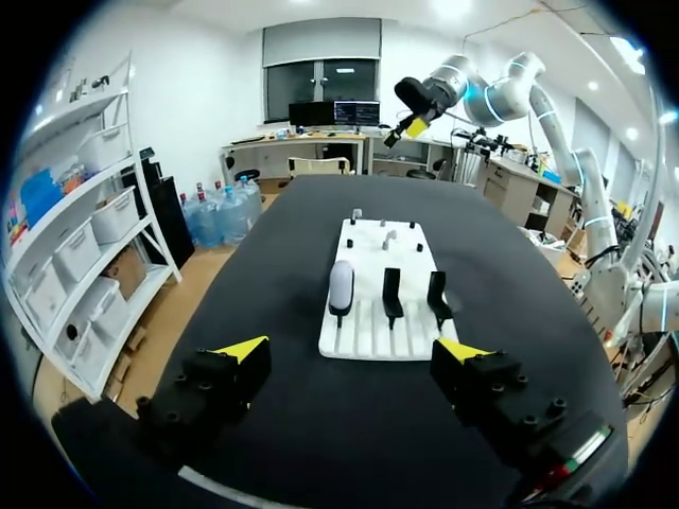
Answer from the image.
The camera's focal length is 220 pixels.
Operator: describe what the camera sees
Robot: A fisheye view of a lab with two black, yellow-tipped gripper jaws over a dark table holding a white board with small black and grey parts, plus a white robot arm on the right, shelving on the left and a desk with monitors at the back.
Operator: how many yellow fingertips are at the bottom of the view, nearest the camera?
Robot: two
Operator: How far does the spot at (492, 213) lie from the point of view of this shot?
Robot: 2 feet.
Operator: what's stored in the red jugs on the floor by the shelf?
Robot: the jugs are blue, not red; can't tell the contents
